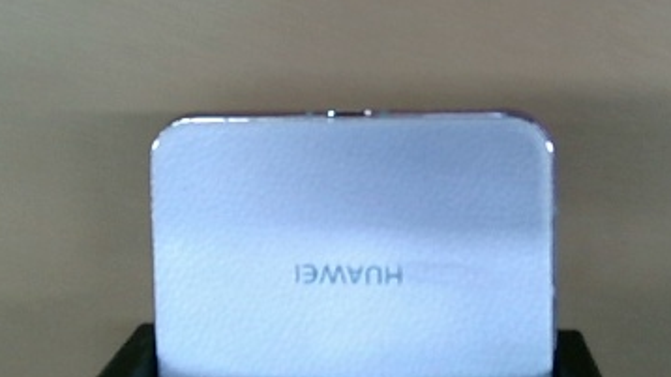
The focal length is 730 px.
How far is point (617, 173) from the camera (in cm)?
19.3
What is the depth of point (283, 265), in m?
0.134
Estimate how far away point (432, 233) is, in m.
0.133
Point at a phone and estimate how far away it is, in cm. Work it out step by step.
Location: (355, 261)
Edges: (156, 324), (553, 324)
Size in the image = 553 - 156 = 397 px
Real size ~ 7.4 cm
Depth = focal length * real size / size in the image = 730 * 7.4 / 397 = 13.6 cm
